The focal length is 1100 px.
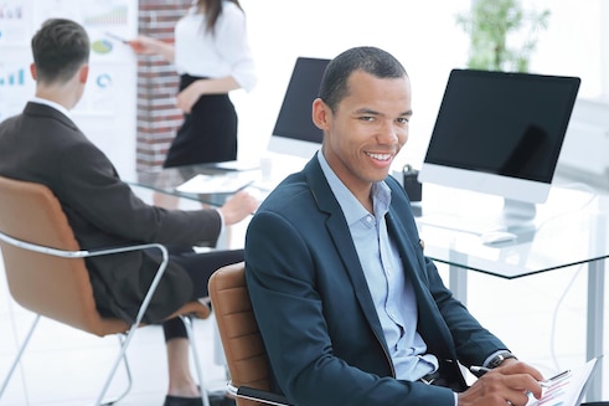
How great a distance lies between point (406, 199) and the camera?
8.33ft

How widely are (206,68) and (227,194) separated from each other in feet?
4.47

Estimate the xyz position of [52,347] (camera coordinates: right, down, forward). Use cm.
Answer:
(-107, 61, 468)

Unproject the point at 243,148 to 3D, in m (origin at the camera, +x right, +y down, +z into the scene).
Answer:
(-0.47, -0.43, 8.61)

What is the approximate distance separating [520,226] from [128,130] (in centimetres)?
279

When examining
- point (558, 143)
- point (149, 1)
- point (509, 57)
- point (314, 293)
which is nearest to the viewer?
point (314, 293)

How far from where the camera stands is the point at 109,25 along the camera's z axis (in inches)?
221

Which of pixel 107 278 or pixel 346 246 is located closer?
pixel 346 246

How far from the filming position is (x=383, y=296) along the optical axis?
2305 millimetres

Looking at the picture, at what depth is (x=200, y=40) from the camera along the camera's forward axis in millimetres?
5182

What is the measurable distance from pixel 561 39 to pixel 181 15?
128 inches

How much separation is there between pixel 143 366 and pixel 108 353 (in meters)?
0.25

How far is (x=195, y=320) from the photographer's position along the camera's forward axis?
195 inches

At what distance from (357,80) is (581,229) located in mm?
1283

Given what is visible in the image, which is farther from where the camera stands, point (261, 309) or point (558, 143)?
point (558, 143)

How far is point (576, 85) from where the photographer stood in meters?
3.44

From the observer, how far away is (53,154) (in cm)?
335

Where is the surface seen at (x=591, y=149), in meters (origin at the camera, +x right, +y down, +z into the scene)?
(2.09, -0.39, 8.09)

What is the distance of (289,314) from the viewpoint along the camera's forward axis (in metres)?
2.09

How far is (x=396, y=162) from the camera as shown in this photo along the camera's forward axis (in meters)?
4.56

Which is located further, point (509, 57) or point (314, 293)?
point (509, 57)

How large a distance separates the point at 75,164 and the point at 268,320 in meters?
1.39

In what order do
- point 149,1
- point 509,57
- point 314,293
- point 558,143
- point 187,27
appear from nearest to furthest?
point 314,293 → point 558,143 → point 187,27 → point 149,1 → point 509,57
